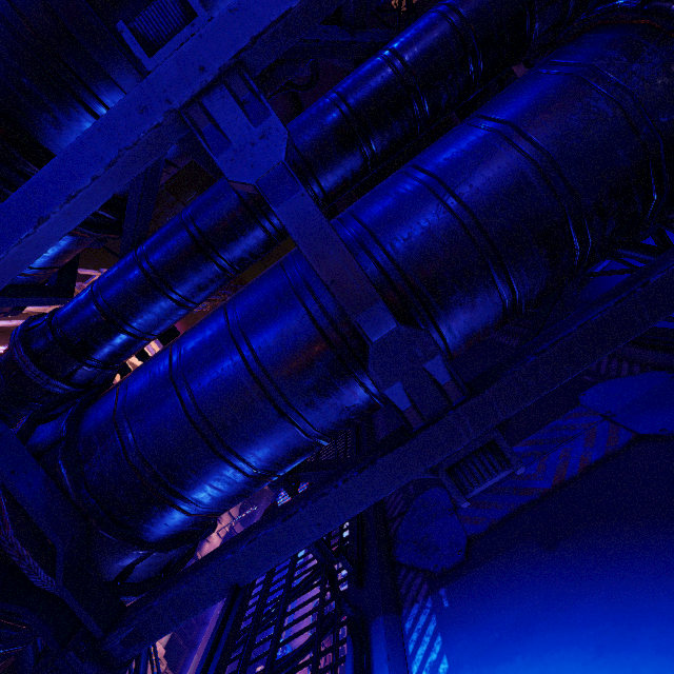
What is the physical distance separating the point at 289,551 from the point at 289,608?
2821 centimetres

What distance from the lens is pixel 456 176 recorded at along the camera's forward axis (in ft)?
6.30

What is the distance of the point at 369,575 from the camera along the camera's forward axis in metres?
3.14

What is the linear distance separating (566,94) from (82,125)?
9.55ft

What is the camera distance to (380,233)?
1.97m

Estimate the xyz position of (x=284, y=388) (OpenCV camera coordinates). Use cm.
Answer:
(-31, 31, 202)

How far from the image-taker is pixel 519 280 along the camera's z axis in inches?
77.5

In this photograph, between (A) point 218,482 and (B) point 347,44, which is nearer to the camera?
(A) point 218,482

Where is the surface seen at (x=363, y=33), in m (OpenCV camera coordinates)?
(0.20, -2.29, 2.54)

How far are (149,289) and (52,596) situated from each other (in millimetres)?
2124

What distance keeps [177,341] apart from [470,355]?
5.88 m

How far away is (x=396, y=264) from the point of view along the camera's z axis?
1.90 m

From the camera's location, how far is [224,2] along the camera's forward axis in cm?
205

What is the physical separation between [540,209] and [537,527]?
241 cm

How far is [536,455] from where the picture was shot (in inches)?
130

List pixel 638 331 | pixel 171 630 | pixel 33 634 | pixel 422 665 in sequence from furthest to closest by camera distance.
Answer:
pixel 33 634 → pixel 422 665 → pixel 171 630 → pixel 638 331

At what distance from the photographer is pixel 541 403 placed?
4008mm

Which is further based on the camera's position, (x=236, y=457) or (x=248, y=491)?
(x=248, y=491)

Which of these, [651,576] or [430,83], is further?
[430,83]

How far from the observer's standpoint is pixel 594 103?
1.79 metres

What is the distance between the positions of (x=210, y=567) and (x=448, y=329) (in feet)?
6.30

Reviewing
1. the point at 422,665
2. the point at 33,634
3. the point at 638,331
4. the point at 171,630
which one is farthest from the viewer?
the point at 33,634

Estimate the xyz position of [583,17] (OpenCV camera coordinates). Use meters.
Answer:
(1.51, -1.96, 2.07)
